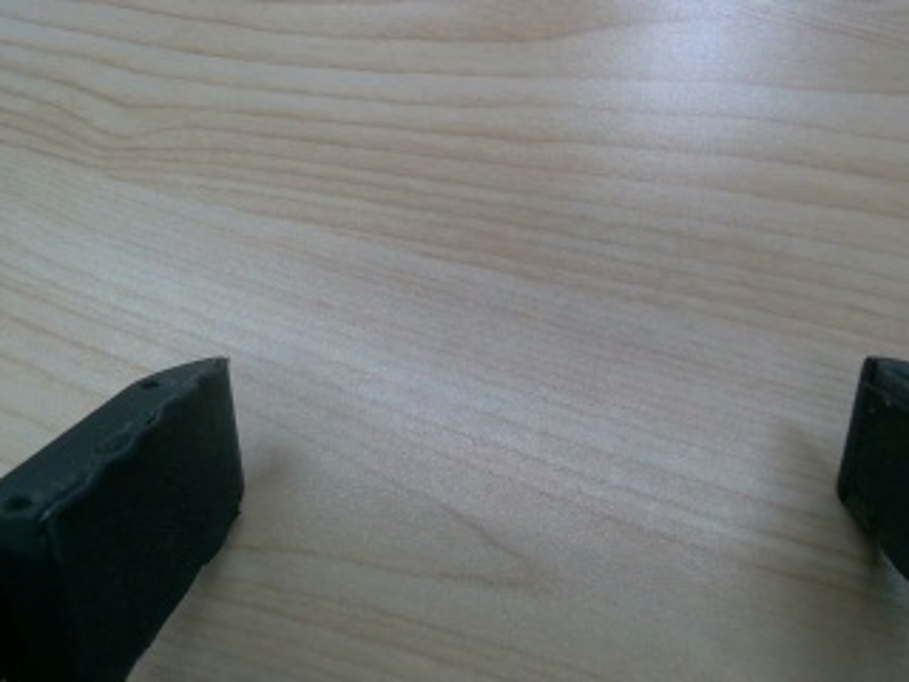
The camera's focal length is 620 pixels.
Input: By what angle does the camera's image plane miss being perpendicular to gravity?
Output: 26 deg
